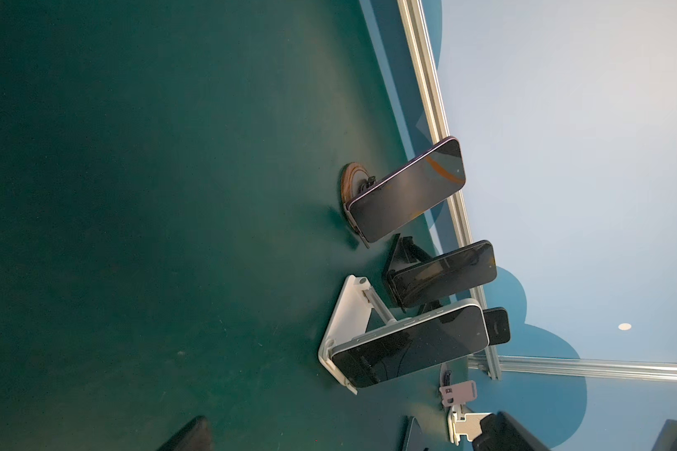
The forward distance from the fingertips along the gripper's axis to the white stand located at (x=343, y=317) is 7.0 in.
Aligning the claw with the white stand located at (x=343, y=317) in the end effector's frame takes 0.4 in left and 4.1 in down.
